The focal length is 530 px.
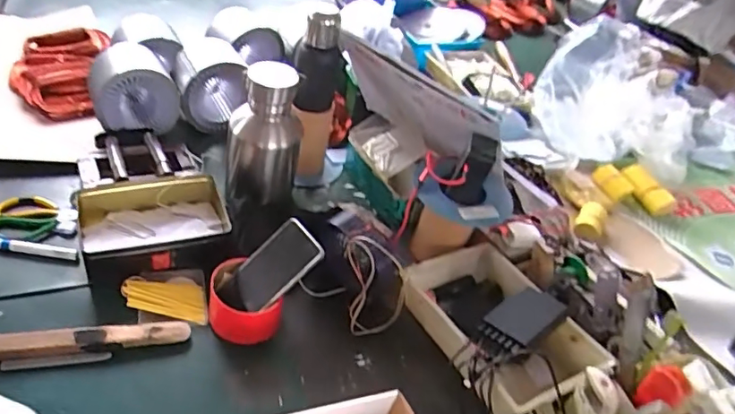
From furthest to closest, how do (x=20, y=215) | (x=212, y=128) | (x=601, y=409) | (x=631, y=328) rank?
(x=212, y=128), (x=20, y=215), (x=631, y=328), (x=601, y=409)

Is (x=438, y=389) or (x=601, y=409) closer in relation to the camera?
(x=601, y=409)

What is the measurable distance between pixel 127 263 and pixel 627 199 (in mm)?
955

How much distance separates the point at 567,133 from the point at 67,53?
3.793 feet

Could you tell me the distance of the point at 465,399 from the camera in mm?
705

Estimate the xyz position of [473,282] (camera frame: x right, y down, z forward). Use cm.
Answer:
(16.2, 12.2, 88.0)

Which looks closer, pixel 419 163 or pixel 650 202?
pixel 419 163

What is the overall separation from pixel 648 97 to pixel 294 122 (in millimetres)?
957

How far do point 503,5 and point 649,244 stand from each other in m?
1.045

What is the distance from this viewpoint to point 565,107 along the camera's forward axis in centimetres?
133.6

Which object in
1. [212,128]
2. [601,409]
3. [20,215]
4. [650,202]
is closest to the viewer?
[601,409]

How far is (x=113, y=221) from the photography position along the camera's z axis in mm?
788

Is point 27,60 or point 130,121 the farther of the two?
point 27,60

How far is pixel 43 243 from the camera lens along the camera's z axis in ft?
2.447

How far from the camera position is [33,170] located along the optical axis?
0.855m

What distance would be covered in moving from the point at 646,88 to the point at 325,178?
2.789 feet

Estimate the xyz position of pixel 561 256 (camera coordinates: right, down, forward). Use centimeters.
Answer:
(30.3, 8.2, 91.4)

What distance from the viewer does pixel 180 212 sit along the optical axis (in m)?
0.838

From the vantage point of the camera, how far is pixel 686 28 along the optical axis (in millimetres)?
2103

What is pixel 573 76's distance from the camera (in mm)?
1353

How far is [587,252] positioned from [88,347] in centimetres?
81.3

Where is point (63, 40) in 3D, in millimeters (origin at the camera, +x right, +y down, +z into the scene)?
(-741, -407, 1204)

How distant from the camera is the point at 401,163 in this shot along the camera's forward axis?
97.1 centimetres
